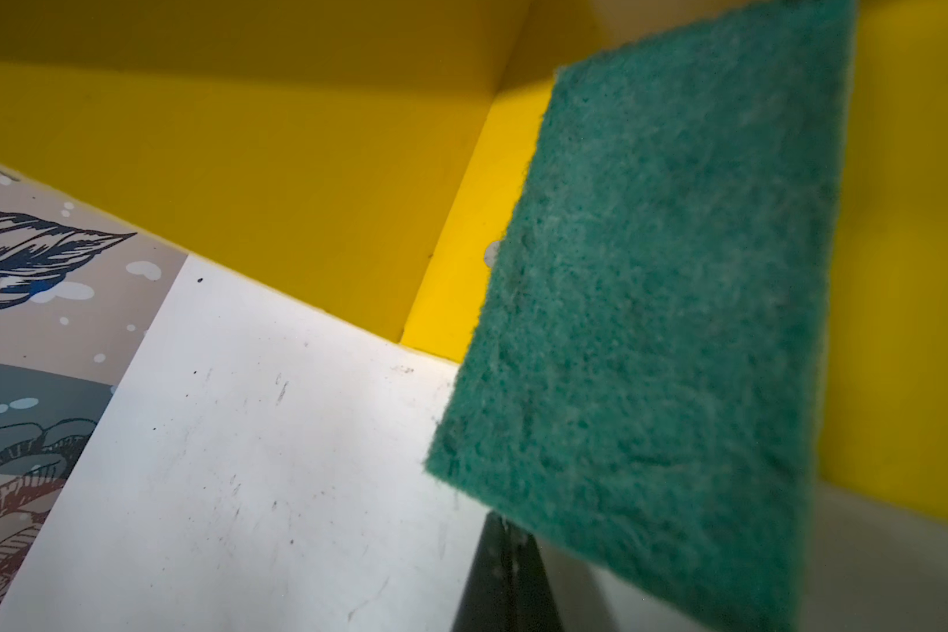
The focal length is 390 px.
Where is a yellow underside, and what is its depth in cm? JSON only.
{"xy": [944, 436], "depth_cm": 6.3}
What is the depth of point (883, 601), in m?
0.066
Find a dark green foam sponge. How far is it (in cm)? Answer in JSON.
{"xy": [627, 426], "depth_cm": 6.9}
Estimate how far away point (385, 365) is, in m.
0.160
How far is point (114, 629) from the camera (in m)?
0.201
